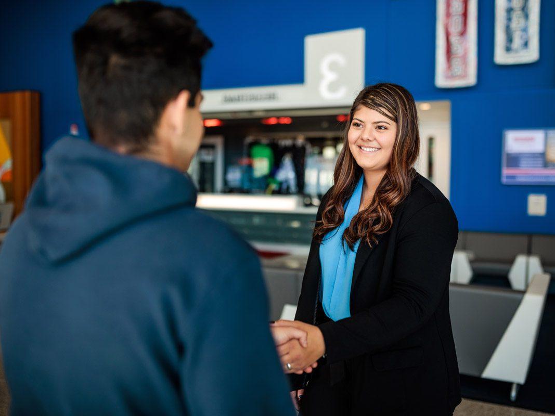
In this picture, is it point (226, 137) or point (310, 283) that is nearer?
point (310, 283)

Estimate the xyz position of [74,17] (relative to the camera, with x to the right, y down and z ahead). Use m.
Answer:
(-3.64, -3.42, 9.09)

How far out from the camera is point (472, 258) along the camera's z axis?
6.43 metres

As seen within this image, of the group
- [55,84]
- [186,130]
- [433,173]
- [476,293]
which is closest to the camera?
[186,130]

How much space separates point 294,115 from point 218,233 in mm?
6972

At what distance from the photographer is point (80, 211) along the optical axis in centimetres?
64

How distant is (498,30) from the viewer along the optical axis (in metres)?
6.08

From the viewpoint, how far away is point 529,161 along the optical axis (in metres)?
6.11

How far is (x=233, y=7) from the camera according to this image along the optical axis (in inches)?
307

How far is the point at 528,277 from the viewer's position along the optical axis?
613cm

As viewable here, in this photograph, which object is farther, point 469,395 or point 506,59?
point 506,59

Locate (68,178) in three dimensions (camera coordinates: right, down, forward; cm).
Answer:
(-28, -4, 67)

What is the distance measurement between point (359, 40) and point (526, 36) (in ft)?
6.68

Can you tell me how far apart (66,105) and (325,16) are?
200 inches

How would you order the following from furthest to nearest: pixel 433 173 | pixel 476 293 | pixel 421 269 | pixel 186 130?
pixel 433 173 > pixel 476 293 > pixel 421 269 > pixel 186 130

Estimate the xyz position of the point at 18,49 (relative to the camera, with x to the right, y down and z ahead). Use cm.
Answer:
(-499, -305, 978)

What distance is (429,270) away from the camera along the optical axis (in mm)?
1336

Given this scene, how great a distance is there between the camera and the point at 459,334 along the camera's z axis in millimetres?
3351

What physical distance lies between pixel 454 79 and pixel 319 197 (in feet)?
10.1

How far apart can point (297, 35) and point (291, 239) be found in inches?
120

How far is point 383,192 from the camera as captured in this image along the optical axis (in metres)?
1.48

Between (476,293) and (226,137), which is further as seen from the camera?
(226,137)

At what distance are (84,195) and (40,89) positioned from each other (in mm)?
10113
